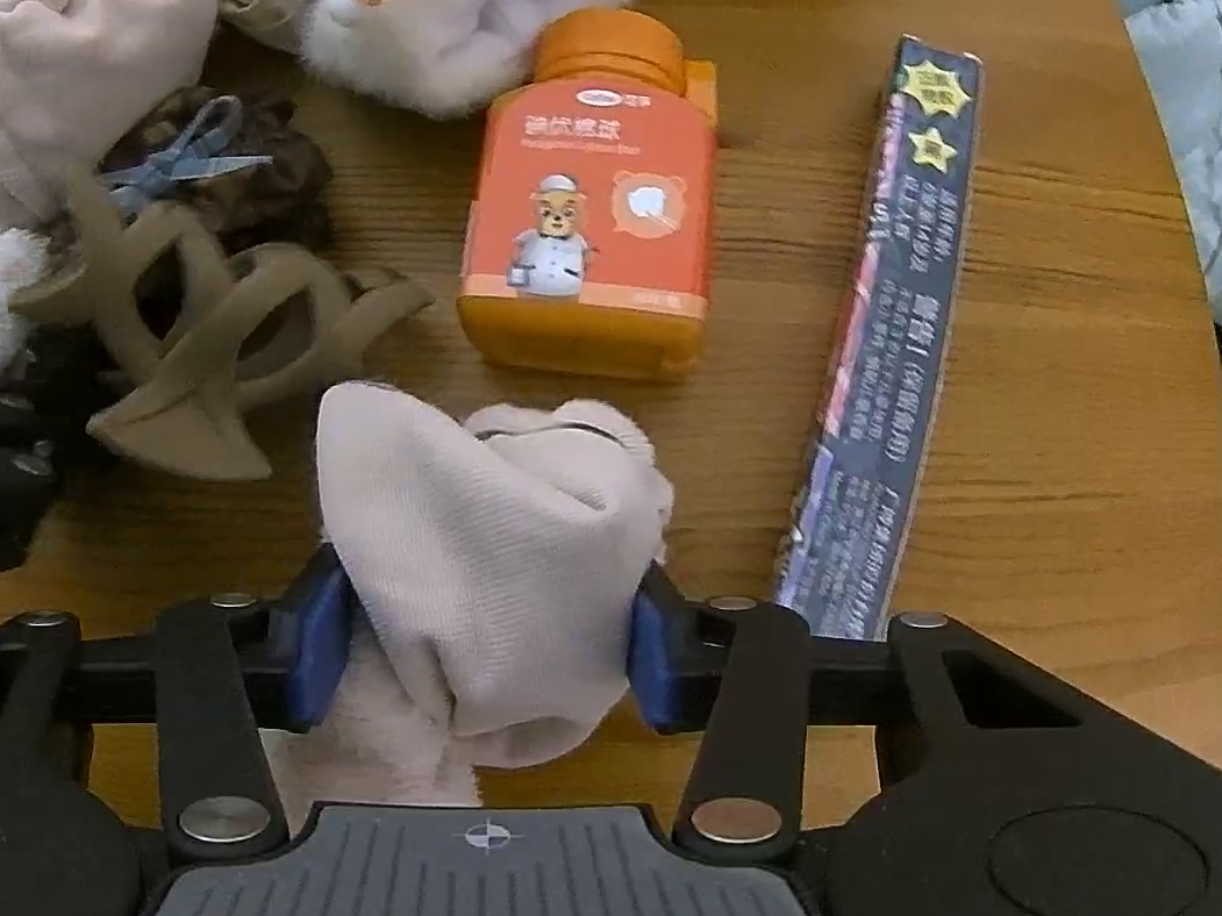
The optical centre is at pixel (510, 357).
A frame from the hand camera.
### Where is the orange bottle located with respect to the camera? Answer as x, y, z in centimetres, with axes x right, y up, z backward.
(1.4, 1.7, -15.9)

